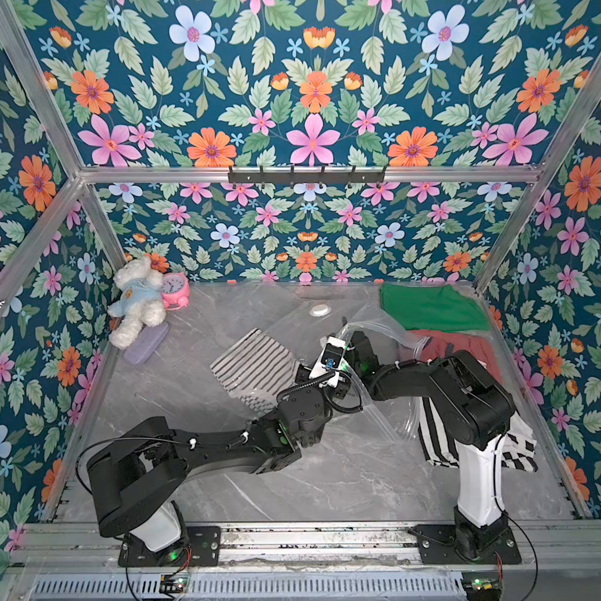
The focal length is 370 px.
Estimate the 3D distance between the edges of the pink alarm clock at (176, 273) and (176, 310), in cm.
13.2
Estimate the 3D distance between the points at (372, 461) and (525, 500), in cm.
33.6
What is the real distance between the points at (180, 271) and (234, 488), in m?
0.70
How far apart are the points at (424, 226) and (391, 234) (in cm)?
9.5
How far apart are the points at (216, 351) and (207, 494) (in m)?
0.39
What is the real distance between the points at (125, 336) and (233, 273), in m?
0.40
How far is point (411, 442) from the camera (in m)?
0.89
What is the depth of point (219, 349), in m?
1.07
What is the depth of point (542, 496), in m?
0.82
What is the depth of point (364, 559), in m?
0.74
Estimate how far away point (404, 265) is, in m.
1.21
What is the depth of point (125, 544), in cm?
75.0
